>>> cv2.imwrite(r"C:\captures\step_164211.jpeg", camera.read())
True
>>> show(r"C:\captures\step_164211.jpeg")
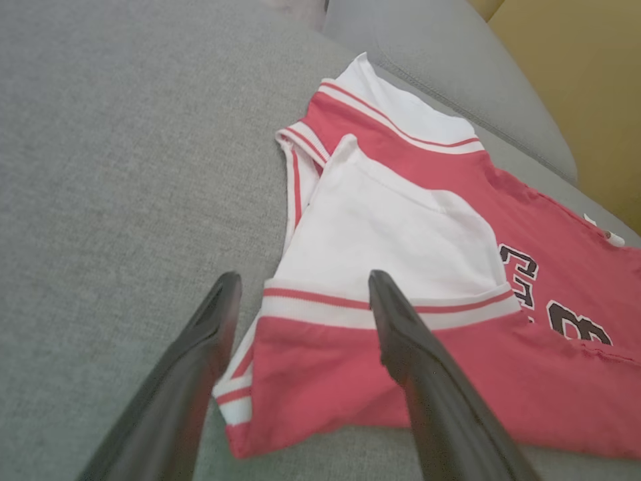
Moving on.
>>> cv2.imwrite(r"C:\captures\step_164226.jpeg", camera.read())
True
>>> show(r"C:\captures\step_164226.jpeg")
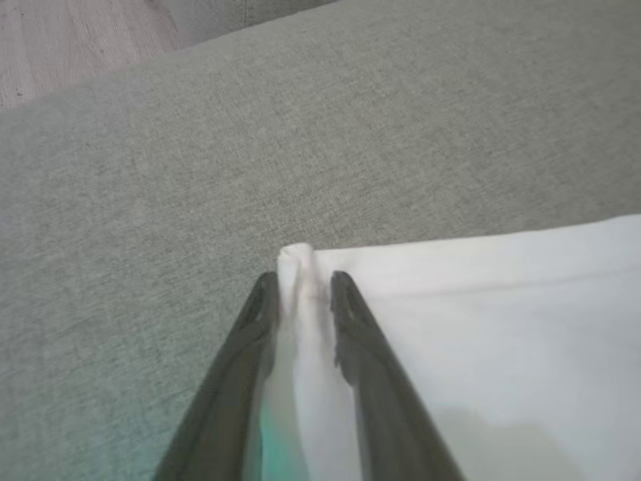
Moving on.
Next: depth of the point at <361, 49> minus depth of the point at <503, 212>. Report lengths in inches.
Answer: It's 1.1 in farther away.
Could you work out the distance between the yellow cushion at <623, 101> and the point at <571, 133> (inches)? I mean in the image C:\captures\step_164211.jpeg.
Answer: ~4.5 in
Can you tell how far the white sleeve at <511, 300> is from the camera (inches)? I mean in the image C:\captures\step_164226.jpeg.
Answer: Its depth is about 4.2 in.
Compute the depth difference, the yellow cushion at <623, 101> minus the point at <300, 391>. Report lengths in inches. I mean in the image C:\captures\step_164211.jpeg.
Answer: Roughly 24.1 in.
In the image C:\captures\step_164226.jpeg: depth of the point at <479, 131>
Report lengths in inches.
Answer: The point at <479, 131> sits about 5.1 in away.
